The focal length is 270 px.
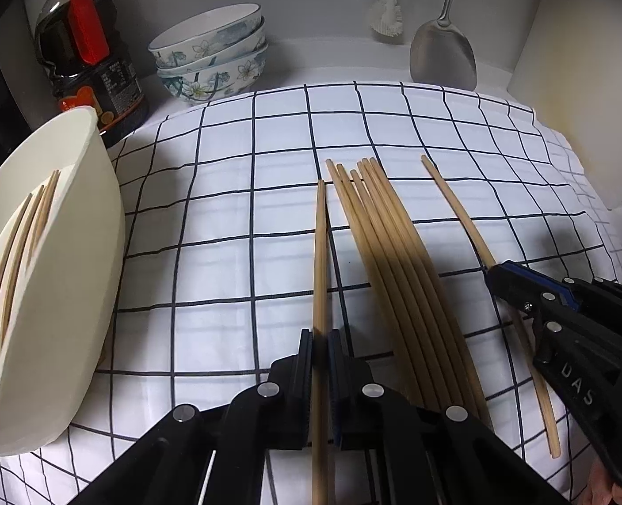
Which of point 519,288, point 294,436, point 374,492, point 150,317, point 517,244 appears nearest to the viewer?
point 294,436

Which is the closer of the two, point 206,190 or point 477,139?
point 206,190

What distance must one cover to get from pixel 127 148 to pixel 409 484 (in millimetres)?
306

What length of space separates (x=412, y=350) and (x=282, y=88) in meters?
0.237

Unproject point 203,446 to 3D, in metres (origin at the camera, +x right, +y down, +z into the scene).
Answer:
(-0.031, 0.054, 0.058)

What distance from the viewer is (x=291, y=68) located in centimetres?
29.3

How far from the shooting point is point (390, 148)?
0.662 feet

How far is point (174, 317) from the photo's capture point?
13.4cm

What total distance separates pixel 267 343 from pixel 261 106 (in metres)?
0.192

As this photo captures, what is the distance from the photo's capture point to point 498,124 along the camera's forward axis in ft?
0.723

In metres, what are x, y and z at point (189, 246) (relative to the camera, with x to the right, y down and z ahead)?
(-0.076, -0.004, 0.157)

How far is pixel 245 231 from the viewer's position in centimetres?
16.2

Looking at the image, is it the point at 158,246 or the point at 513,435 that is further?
the point at 158,246

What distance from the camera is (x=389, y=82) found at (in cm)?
22.1

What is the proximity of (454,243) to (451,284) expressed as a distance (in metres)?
0.030

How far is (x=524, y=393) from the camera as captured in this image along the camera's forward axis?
0.349 ft

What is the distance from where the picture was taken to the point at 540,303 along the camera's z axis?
92 millimetres

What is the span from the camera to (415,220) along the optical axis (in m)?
0.166

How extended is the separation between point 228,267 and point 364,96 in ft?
0.624

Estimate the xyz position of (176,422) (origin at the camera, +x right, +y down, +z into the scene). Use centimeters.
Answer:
(-3.8, 4.6, 5.7)

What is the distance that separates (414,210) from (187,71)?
223 mm

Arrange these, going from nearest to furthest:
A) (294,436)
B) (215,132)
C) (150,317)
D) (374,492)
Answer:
(294,436) → (374,492) → (150,317) → (215,132)

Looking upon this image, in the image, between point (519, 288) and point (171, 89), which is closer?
point (519, 288)
